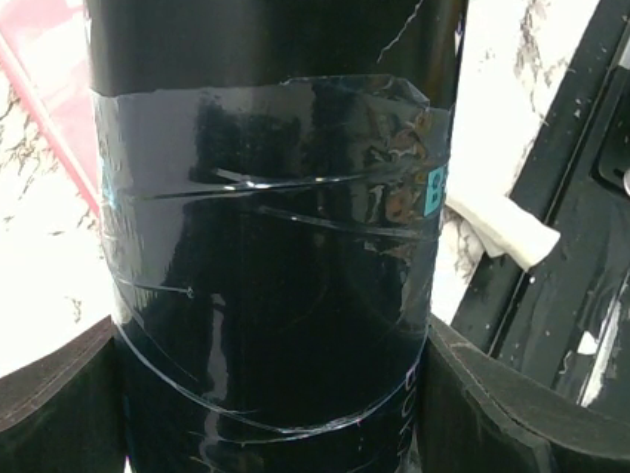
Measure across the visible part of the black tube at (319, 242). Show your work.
Physical span ≈ 6.0 cm
Opposite edges: (104, 242), (436, 242)
Apparent span = 436 - 104 = 332 px
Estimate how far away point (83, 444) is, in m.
0.107
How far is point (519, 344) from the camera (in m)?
0.380
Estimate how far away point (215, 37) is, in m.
0.077
